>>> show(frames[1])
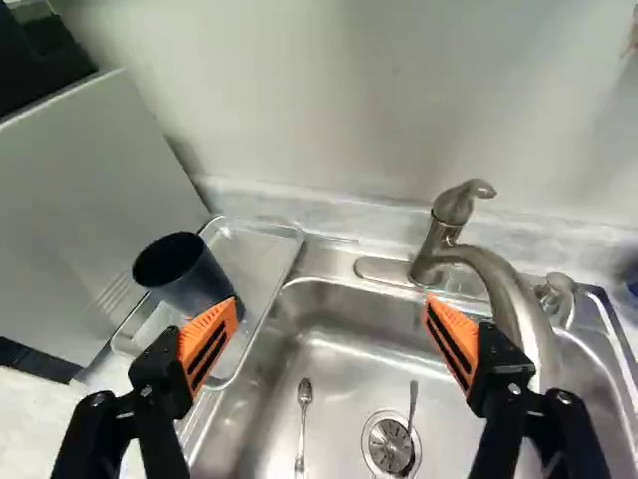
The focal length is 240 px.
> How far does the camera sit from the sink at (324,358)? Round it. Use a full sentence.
The sink at (324,358) has a depth from the camera of 56 cm.
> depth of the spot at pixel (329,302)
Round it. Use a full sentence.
The camera is separated from the spot at pixel (329,302) by 50 cm.
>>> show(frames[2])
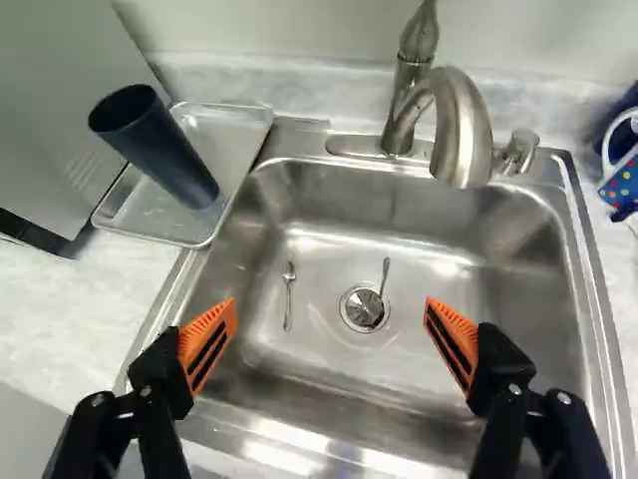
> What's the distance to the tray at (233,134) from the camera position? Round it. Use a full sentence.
The camera is separated from the tray at (233,134) by 50 cm.
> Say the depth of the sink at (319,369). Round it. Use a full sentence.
The camera sees the sink at (319,369) at a depth of 50 cm.
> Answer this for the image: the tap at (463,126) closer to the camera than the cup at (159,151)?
yes
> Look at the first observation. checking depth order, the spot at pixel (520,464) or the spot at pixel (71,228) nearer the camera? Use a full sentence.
Between the spot at pixel (520,464) and the spot at pixel (71,228), the one closer to the camera is the spot at pixel (71,228).
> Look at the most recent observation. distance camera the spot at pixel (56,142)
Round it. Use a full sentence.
The photo places the spot at pixel (56,142) at a depth of 33 cm.
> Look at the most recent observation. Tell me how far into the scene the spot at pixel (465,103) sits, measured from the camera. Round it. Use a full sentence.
From where the picture was taken, the spot at pixel (465,103) is about 20 cm away.
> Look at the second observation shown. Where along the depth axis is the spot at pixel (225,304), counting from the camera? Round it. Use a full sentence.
The camera depth at the spot at pixel (225,304) is 17 cm.
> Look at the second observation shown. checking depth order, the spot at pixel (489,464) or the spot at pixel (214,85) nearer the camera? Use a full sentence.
When the spot at pixel (489,464) and the spot at pixel (214,85) are compared by distance to the camera, the closer is the spot at pixel (489,464).
